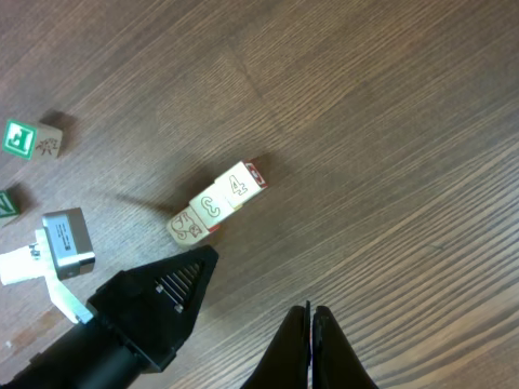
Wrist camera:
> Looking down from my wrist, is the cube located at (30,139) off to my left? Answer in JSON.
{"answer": true}
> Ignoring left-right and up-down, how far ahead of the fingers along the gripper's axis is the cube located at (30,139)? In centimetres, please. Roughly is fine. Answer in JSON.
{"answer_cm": 23}
